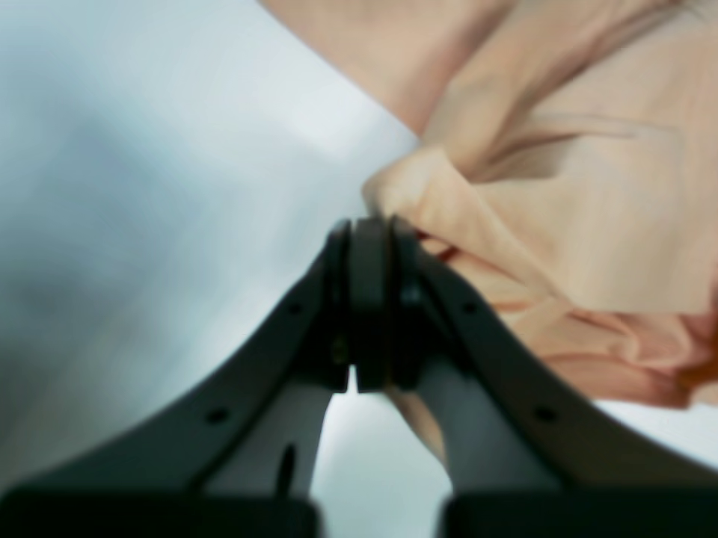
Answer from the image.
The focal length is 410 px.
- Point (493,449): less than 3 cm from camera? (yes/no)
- No
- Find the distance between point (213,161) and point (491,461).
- Around 24.4 cm
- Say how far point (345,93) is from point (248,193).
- Around 8.8 cm
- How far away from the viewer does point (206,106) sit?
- Around 26.0 cm
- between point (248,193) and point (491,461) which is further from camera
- Point (248,193)
